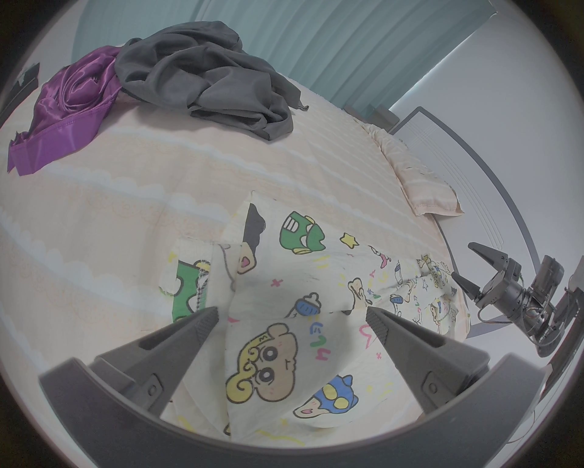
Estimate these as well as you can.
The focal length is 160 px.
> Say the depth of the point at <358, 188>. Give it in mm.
I'd say 294 millimeters.
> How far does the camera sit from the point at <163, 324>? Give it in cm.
About 7.1 centimeters from the camera.
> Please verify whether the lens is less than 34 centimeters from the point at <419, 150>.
no
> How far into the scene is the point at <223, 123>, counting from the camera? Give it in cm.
Maybe 17.6 centimeters.
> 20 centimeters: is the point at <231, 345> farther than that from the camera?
no
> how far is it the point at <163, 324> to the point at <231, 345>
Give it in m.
0.044 meters or so.
